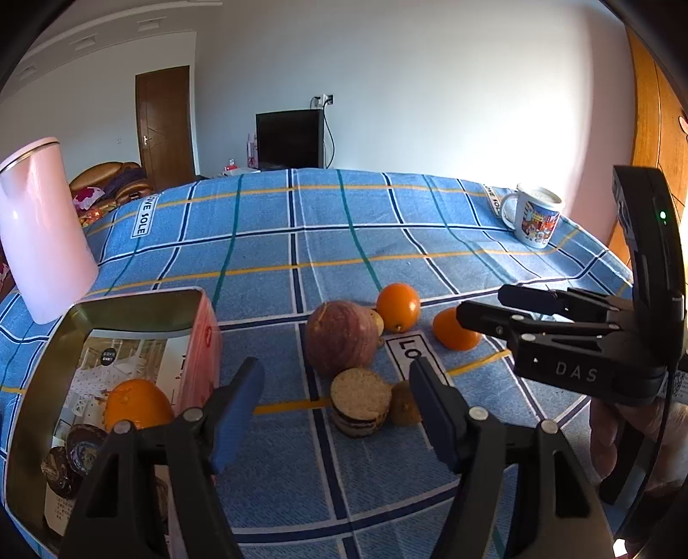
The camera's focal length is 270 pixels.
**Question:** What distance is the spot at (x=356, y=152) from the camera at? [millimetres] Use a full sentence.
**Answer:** Seen from the camera, the spot at (x=356, y=152) lies at a depth of 1432 mm.

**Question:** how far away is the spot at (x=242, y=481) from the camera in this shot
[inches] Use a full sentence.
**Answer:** Looking through the camera, the spot at (x=242, y=481) is about 4.3 in away.

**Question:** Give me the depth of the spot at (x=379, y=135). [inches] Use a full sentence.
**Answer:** Seen from the camera, the spot at (x=379, y=135) lies at a depth of 50.1 in.

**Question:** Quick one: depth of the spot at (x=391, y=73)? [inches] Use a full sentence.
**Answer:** The spot at (x=391, y=73) is at a depth of 39.6 in.

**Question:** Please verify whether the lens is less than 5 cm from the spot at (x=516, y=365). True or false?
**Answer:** false

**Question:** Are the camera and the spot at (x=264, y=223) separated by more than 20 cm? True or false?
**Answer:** true

